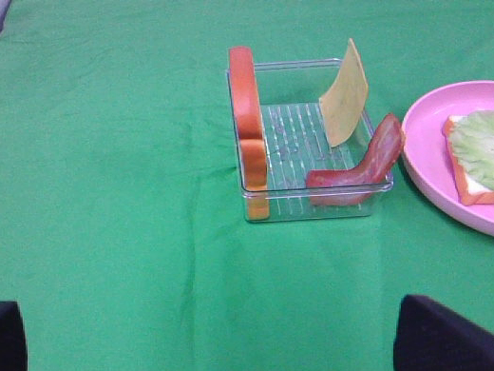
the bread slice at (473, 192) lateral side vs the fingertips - right
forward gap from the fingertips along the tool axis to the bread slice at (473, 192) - 30.3 cm
